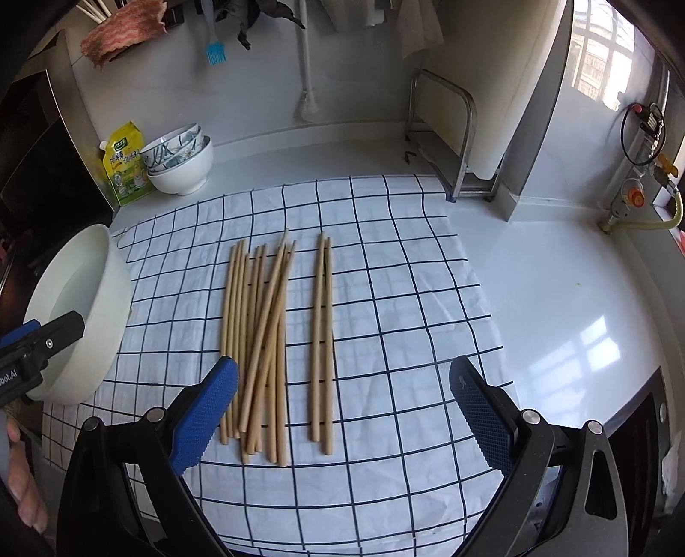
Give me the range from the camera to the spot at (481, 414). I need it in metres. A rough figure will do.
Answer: Estimated at 0.08 metres.
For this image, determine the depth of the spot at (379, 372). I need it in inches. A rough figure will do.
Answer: I'd estimate 9 inches.
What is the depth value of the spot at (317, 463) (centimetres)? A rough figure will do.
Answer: Its depth is about 19 centimetres.
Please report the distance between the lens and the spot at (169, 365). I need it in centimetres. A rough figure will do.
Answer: Depth: 24 centimetres.
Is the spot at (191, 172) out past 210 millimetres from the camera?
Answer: yes
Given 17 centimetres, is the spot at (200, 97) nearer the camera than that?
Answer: no
